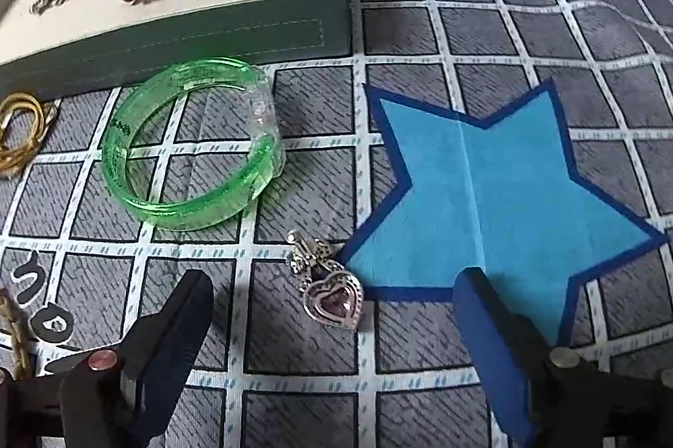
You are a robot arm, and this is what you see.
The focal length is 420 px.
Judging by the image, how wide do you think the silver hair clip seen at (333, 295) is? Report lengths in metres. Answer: 0.016 m
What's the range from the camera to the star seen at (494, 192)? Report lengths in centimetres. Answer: 13.9 cm
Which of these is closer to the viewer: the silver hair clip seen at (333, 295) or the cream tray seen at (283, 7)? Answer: the silver hair clip
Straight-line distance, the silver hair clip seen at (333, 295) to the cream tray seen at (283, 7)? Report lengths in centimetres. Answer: 10.8 cm
